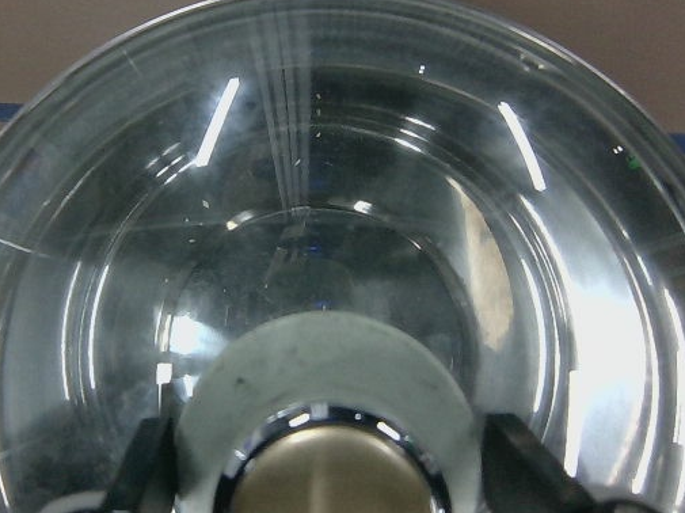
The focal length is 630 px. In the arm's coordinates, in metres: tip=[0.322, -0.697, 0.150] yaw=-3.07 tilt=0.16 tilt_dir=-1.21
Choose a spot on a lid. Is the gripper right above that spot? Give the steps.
Lid: at (436, 116)
Spot straight below the gripper: (328, 442)
Gap right in the image ≈ 0.037 m
Gap up in the image ≈ 0.091 m
Image right, in the arm's axes = (cos(yaw), sin(yaw)) = (cos(-3.07), sin(-3.07)) = (-0.997, -0.072)
Image up, in the arm's axes = (-sin(yaw), cos(yaw)) = (0.072, -0.997)
Move = gap right × image right + gap up × image up = 0.037 × (-0.997, -0.072) + 0.091 × (0.072, -0.997) = (-0.030, -0.093) m
New position = tip + move = (0.322, -0.697) + (-0.030, -0.093) = (0.292, -0.790) m
Length of the move = √((-0.030)² + (-0.093)²) = 0.098 m
Lined up (within 0.02 m)? 0.098 ≥ 0.02, so no
